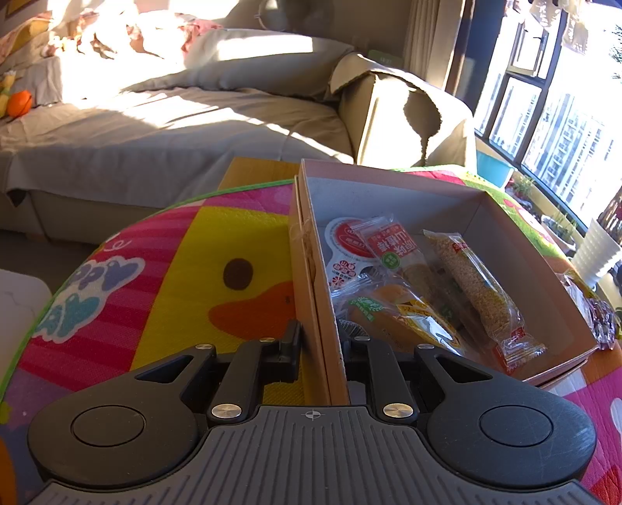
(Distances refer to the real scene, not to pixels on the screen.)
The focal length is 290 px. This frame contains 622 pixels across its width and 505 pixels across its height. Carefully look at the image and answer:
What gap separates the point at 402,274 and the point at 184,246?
17.2 centimetres

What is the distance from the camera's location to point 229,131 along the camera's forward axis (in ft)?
2.12

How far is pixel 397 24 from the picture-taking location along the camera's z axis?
969mm

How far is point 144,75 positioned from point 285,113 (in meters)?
0.75

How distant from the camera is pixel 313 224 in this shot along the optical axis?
151mm

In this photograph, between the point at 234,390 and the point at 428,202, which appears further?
the point at 428,202

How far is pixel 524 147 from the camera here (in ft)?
7.23

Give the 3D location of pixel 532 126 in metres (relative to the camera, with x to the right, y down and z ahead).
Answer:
(2.182, -1.295, 2.042)

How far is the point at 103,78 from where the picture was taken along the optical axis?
895 millimetres

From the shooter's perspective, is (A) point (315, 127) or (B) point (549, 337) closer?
(B) point (549, 337)

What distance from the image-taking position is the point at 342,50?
0.96m

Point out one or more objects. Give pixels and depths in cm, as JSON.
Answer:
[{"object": "orange snack pack", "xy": [393, 315], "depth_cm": 15.4}, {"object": "cardboard box", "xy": [388, 182], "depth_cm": 24.1}, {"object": "sesame bar", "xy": [480, 289], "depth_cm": 17.6}, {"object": "red-label pack", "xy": [393, 248], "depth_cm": 22.3}]

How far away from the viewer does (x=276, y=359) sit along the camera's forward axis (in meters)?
0.09

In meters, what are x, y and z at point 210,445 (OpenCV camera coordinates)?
(-0.020, 0.038, 0.047)

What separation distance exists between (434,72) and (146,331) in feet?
3.58

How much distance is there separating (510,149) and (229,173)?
3.33m

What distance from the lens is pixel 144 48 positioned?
2.770 feet

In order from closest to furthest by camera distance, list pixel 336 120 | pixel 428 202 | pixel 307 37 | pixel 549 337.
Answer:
1. pixel 549 337
2. pixel 428 202
3. pixel 336 120
4. pixel 307 37
